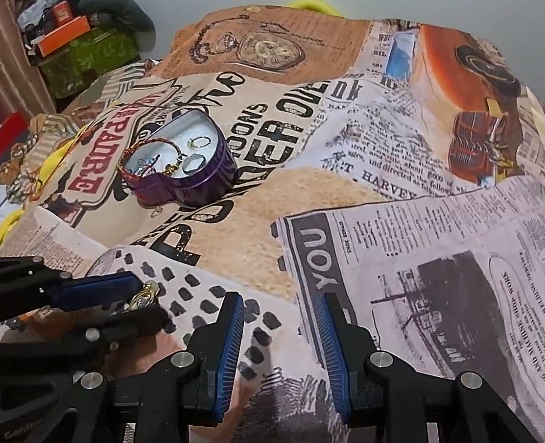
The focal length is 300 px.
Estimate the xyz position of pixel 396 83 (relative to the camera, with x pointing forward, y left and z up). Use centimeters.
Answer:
(40.1, -18.8, 21.3)

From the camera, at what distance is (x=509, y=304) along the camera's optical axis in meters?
0.164

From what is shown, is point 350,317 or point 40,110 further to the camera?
point 40,110

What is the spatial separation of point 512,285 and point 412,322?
0.096 m

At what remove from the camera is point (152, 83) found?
483 mm

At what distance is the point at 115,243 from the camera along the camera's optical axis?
23.8cm

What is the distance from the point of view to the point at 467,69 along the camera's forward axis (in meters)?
0.432

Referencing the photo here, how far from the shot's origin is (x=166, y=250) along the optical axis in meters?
0.194

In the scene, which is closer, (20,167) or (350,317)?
(350,317)

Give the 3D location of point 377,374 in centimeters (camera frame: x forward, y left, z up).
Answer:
(7.0, -2.8, -4.1)

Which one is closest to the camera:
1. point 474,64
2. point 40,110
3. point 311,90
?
point 311,90

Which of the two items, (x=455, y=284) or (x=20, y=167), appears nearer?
(x=455, y=284)

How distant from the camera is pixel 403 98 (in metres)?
0.365

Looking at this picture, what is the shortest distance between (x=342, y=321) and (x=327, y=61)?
1.807 ft

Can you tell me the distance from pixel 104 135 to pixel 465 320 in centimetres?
42.0

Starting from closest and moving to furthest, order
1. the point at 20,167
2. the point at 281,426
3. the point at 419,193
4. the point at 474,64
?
the point at 281,426 < the point at 419,193 < the point at 474,64 < the point at 20,167

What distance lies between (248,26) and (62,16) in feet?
3.937

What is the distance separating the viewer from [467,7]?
2.696 feet

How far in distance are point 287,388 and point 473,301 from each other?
0.139 m

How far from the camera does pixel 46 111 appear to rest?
1367 mm

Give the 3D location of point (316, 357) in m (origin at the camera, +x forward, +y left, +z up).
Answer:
(0.141, -0.022, -0.069)

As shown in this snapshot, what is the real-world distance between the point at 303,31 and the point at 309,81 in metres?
0.255

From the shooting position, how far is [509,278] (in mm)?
175
